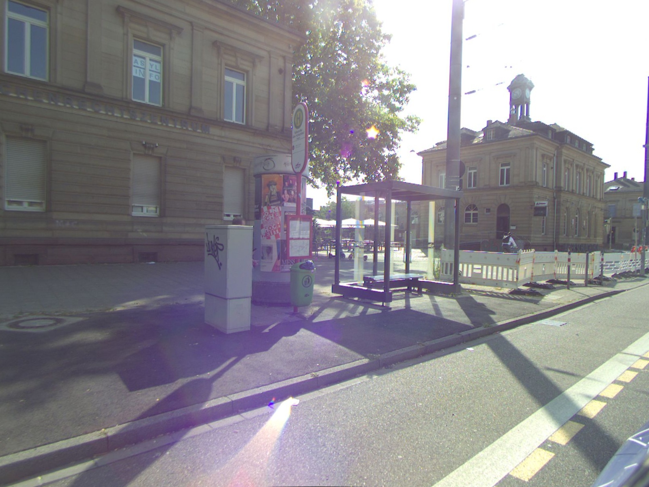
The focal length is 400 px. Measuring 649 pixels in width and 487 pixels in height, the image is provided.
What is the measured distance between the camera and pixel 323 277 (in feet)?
39.8

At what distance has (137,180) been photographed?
46.2ft

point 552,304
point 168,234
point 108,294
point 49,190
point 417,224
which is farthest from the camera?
point 417,224

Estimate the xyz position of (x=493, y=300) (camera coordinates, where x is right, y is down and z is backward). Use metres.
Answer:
(3.80, 1.24, -9.14)

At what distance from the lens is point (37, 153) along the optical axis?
40.0 ft

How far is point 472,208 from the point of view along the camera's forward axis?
1612 inches

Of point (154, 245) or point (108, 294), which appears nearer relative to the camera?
point (108, 294)

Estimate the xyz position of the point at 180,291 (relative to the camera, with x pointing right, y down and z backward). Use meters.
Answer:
(-3.13, 1.00, -8.71)

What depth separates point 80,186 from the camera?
1265cm

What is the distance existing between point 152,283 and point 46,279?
2471 millimetres

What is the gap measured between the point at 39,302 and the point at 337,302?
539 centimetres

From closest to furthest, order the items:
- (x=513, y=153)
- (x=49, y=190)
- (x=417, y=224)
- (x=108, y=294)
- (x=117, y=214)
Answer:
1. (x=108, y=294)
2. (x=49, y=190)
3. (x=117, y=214)
4. (x=513, y=153)
5. (x=417, y=224)

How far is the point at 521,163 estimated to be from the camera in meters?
37.2

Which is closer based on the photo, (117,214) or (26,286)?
(26,286)

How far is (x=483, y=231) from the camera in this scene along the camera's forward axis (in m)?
39.7

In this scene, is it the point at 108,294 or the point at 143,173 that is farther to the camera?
the point at 143,173

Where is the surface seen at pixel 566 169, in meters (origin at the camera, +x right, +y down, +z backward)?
(23.71, -6.93, -39.77)

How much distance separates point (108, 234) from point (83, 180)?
70.8 inches

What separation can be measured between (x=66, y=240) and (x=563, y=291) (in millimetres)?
14649

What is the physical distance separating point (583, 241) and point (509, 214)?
11.6m

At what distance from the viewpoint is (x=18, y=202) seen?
12.0 m

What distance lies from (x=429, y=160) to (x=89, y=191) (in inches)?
1485

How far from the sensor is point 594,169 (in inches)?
1759
